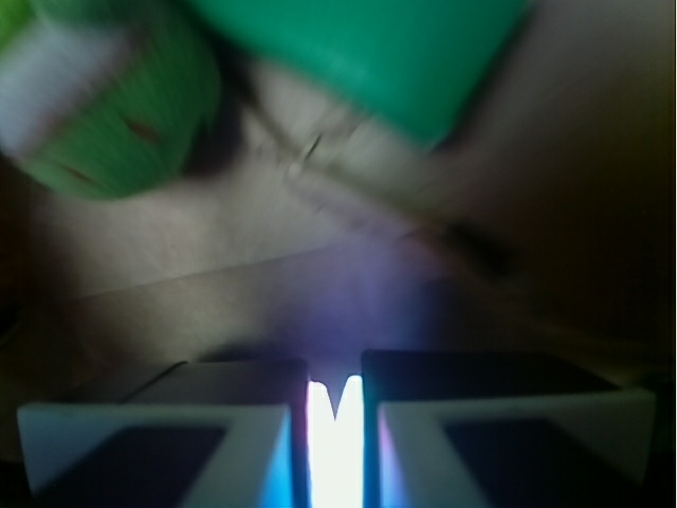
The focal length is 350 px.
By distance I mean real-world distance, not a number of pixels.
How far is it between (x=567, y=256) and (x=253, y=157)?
0.06 m

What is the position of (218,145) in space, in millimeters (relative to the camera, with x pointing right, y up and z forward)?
(-21, 23, 69)

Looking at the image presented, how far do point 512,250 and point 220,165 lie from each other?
0.06 meters

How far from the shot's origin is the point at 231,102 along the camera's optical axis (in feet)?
0.21

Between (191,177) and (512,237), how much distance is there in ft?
0.21

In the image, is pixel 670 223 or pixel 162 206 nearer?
pixel 670 223

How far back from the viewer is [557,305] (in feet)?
0.21

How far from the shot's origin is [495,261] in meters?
0.07

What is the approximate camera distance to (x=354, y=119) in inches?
2.43

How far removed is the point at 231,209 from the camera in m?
0.07

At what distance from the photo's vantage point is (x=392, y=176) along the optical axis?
6.4 centimetres

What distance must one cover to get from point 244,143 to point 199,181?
0.01 meters

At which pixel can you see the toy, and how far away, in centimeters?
(116, 106), 4.6 centimeters

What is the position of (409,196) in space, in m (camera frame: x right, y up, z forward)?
(0.016, 0.012, 0.065)

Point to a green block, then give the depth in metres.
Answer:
(369, 52), 0.047 metres

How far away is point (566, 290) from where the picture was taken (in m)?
0.06

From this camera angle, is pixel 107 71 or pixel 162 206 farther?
pixel 162 206

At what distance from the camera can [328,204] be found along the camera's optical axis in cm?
6.9
